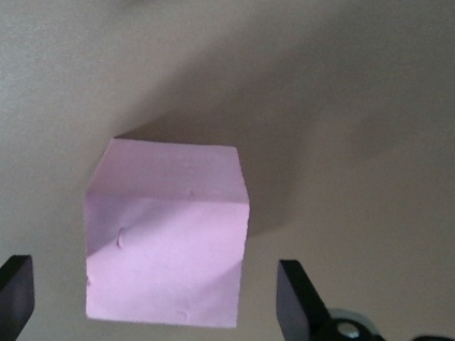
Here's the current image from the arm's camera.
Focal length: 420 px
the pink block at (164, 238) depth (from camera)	0.16 metres
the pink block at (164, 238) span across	0.06 metres
